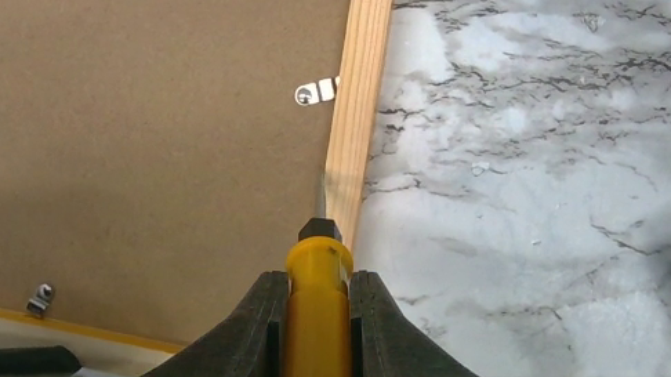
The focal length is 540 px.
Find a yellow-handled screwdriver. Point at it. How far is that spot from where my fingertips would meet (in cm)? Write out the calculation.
Where the fingertips would meet: pixel (323, 287), depth ≈ 14.9 cm
Yellow-handled screwdriver: pixel (316, 365), depth ≈ 10.6 cm
Forward = object depth − fingertip depth = 10.6 − 14.9 = -4.3 cm
Right of the fingertips ≈ 0.0 cm
Down from the fingertips ≈ 1.0 cm
Straight-line distance = √(forward² + right² + down²) = √((-4.3)² + 0.0² + 1.0²) = 4.4 cm
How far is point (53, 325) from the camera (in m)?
0.235
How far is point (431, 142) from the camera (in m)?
0.218
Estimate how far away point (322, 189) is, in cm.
21.3
